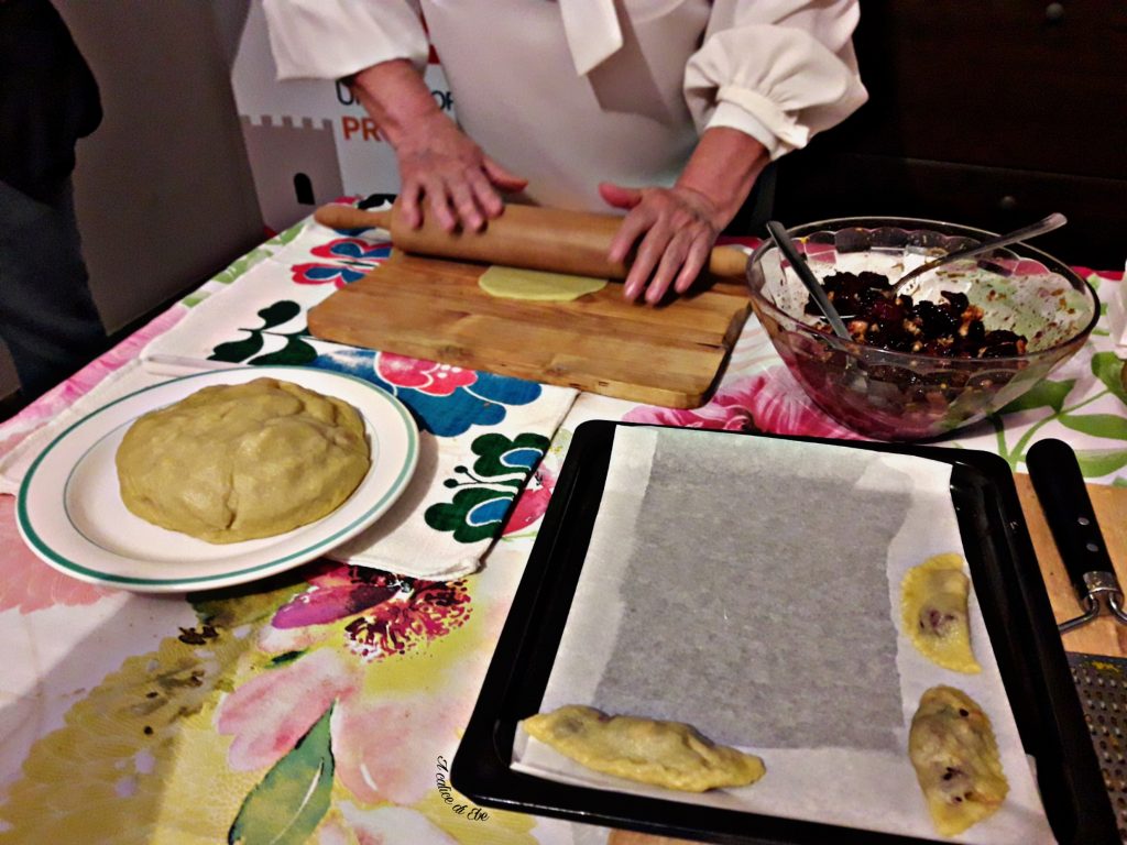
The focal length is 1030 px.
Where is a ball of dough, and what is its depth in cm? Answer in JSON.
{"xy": [242, 460], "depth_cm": 65.5}
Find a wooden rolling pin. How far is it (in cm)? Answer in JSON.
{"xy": [520, 239], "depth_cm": 94.9}
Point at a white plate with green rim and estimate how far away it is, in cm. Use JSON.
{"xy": [175, 559], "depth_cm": 63.4}
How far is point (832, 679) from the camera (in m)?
0.572
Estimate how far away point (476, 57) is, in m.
1.068
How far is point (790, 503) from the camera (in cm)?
66.6
